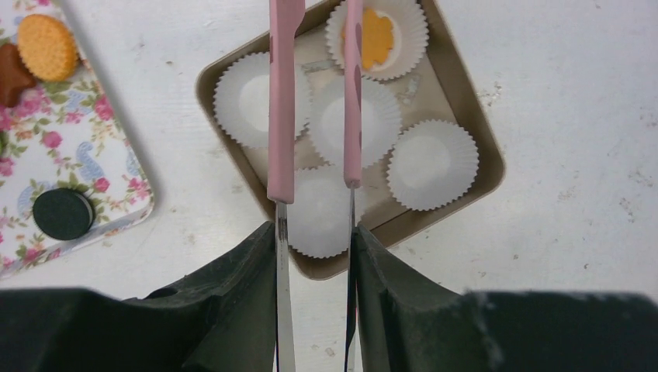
Of the spot at <246, 32> and the spot at <650, 223>, nearest the camera position is the spot at <246, 32>.
The distance between the lens and the floral tray near <93, 167> is 293 millimetres.
distance from the floral tray near <93, 167> to the brown square tin near <476, 133> is roughly 332 millimetres
The distance of the spot at <358, 201> from the spot at <234, 260> is about 222 millimetres.
In this image, the depth of the spot at <358, 201> is roughly 312 millimetres.
From the viewpoint of this photo, the brown square tin near <476, 133> is 277 millimetres away.
From the viewpoint of this photo, the spot at <251, 174> is 284 millimetres away.
